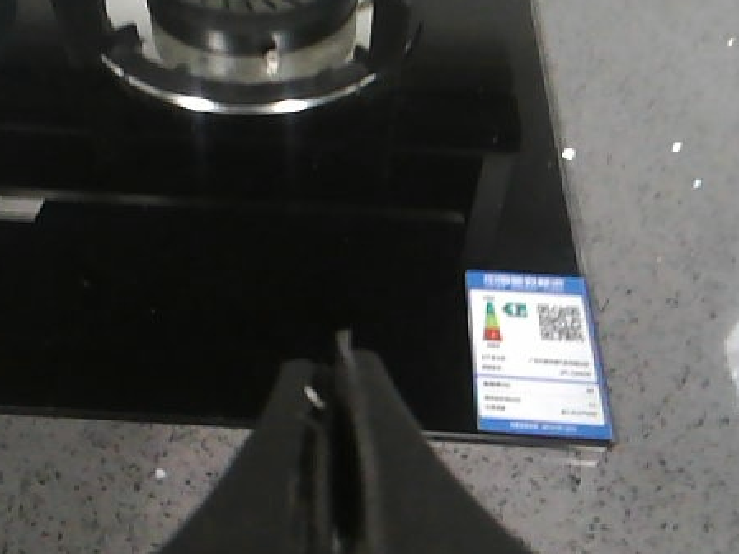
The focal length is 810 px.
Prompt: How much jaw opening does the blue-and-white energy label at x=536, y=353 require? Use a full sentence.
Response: A grasp on the blue-and-white energy label at x=536, y=353 requires a jaw opening of about 46 mm.

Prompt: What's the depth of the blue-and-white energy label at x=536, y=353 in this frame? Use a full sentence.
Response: The distance from the camera to the blue-and-white energy label at x=536, y=353 is 298 mm.

